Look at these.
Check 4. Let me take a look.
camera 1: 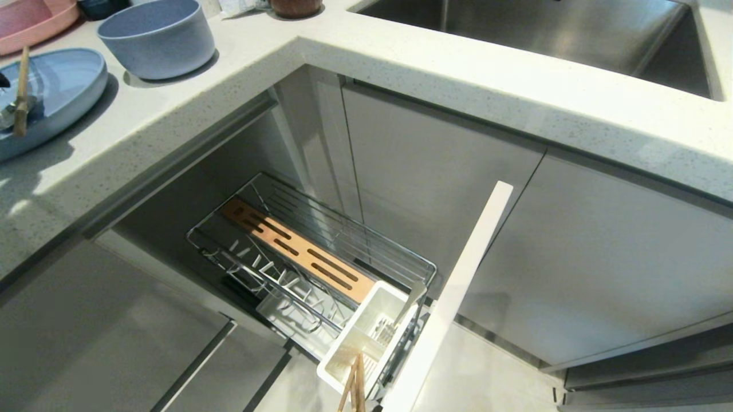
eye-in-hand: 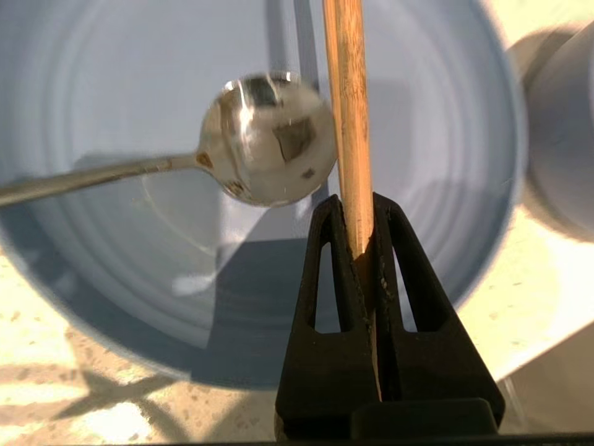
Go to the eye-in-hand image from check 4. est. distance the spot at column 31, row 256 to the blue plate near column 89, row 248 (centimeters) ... 2
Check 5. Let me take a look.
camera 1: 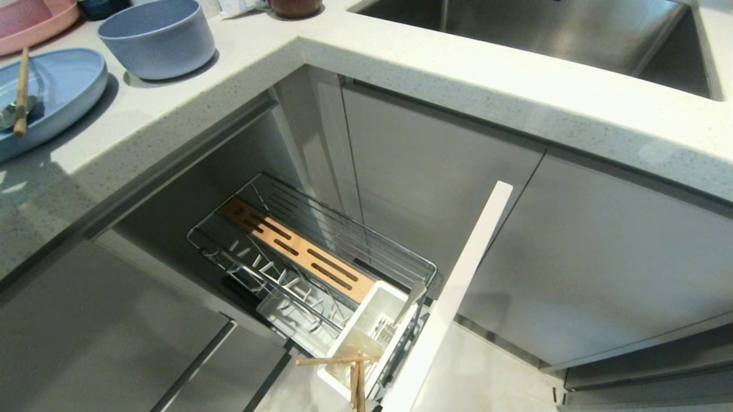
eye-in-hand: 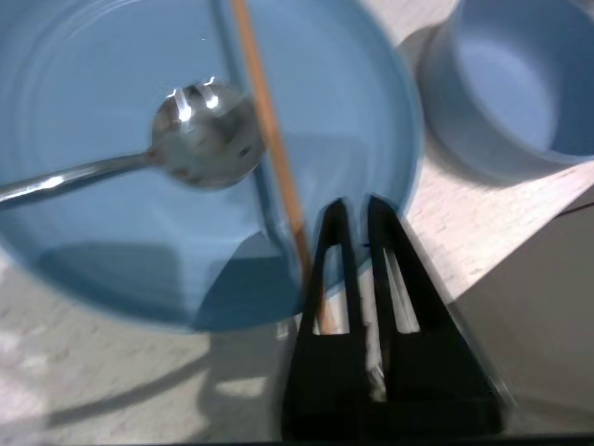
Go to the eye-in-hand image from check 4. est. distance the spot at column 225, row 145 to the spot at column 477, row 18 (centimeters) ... 13
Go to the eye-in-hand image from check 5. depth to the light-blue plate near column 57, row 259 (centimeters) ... 18
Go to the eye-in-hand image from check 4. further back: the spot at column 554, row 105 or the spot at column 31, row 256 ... spot at column 554, row 105
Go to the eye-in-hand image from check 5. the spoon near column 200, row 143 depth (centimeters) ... 20
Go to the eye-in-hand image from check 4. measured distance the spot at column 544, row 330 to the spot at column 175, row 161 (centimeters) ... 20
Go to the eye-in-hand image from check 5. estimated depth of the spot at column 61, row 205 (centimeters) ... 19
